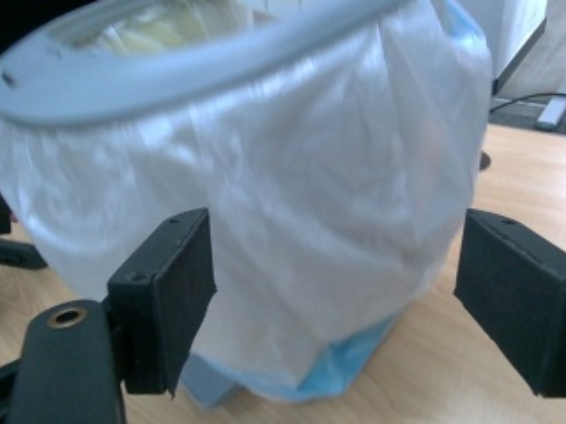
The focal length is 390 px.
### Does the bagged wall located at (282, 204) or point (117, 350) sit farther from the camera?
The bagged wall located at (282, 204) sits farther back.

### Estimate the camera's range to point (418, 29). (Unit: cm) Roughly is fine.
Depth: 14 cm.

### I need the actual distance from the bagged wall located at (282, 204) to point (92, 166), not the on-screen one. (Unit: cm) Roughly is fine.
It comes to 6 cm.

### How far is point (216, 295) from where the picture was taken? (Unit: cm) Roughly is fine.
That's 16 cm.

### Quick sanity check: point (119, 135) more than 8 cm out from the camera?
Yes

